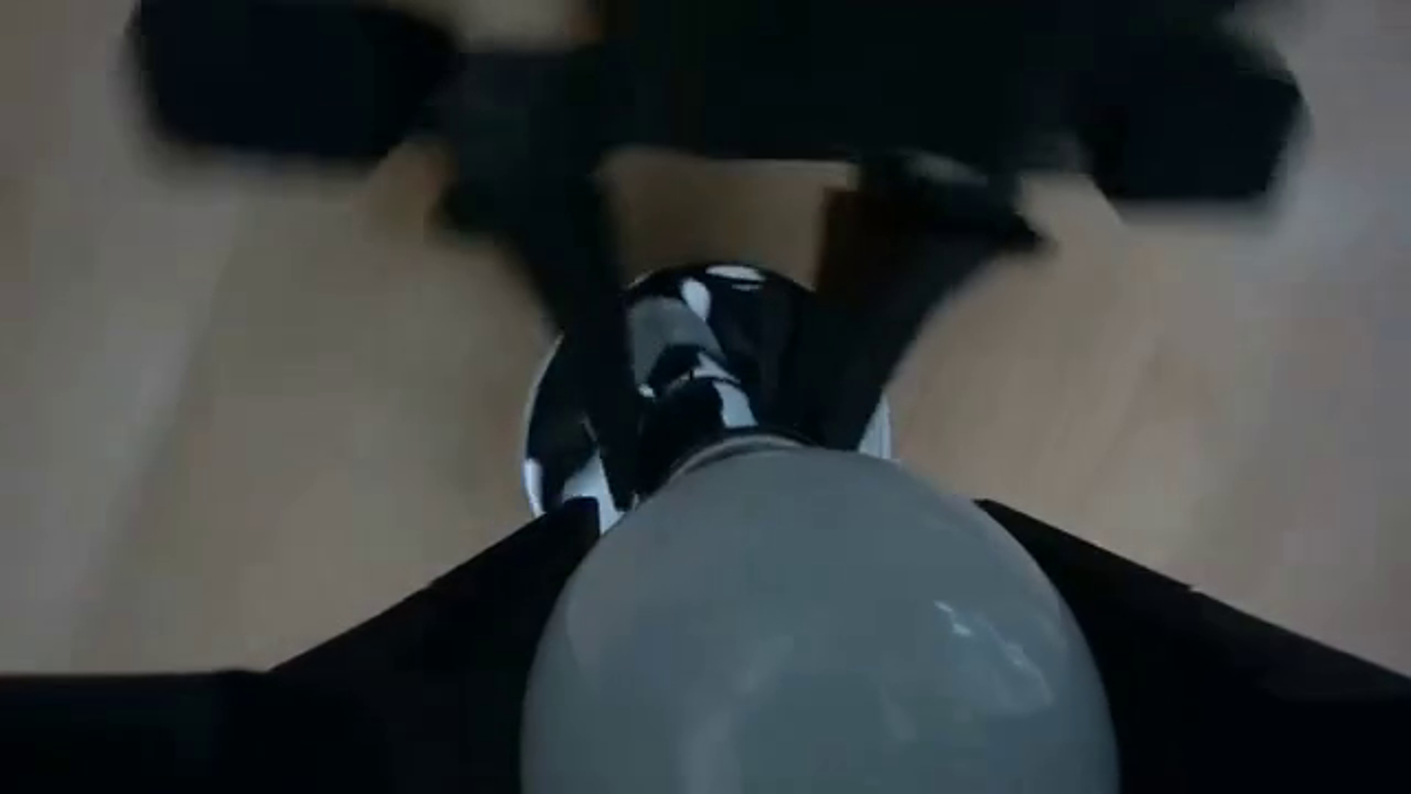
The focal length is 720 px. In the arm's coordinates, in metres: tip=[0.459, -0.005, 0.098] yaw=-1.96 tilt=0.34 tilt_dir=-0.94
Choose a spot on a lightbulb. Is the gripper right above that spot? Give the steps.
Lightbulb: pixel (816, 629)
Spot straight below the gripper: (781, 523)
Offset right in the picture: about -0.009 m (measured in the arm's xy plane; from this camera angle, the point appears right of the landing spot)
Offset up in the picture: about 0.002 m
Picture right, in the arm's axes = (cos(yaw), sin(yaw)) = (cos(-1.96), sin(-1.96)) = (-0.379, -0.925)
Picture up, in the arm's axes = (-sin(yaw), cos(yaw)) = (0.925, -0.379)
Move = offset right * picture right + offset up * picture up = -0.009 * (-0.379, -0.925) + 0.002 * (0.925, -0.379) = (0.005, 0.008) m
Target = tip + move = (0.459, -0.005) + (0.005, 0.008) = (0.464, 0.003) m
Length of the move = sqrt(0.005^2 + 0.008^2) = 0.009 m
Lined up (within 0.02 m)? 0.009 < 0.02, so yes
